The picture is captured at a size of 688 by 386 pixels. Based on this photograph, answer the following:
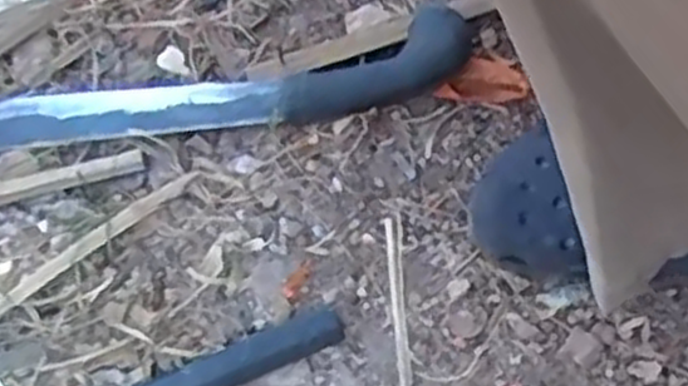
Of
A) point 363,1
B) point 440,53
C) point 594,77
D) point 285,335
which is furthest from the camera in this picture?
point 363,1

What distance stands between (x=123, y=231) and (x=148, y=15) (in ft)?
0.618

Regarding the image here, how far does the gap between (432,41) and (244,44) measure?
150 mm

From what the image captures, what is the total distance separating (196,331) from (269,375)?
0.056 m

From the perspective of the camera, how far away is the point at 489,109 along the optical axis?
696mm

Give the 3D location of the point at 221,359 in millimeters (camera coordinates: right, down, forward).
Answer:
(-77, 105, 618)

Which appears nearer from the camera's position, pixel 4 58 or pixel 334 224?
pixel 334 224

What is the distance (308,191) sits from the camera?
0.681 m

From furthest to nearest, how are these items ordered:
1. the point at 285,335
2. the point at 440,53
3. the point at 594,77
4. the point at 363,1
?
the point at 363,1 > the point at 440,53 > the point at 285,335 > the point at 594,77

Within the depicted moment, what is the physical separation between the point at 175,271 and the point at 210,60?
6.64 inches

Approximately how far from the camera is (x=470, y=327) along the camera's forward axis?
0.624 meters

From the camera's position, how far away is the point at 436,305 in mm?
636

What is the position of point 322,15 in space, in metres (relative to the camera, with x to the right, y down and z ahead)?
(-0.017, -0.137, 0.755)

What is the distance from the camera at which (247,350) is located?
615 millimetres

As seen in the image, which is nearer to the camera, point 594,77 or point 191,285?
point 594,77

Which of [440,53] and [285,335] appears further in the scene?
[440,53]

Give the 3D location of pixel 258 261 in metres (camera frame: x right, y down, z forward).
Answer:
(-0.058, 0.046, 0.662)

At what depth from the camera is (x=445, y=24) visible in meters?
0.691

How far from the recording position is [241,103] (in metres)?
0.705

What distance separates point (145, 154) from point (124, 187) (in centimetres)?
2.7

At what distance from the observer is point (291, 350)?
24.36 inches

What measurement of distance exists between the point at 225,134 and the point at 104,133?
0.280 ft

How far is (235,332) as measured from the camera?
63.7cm
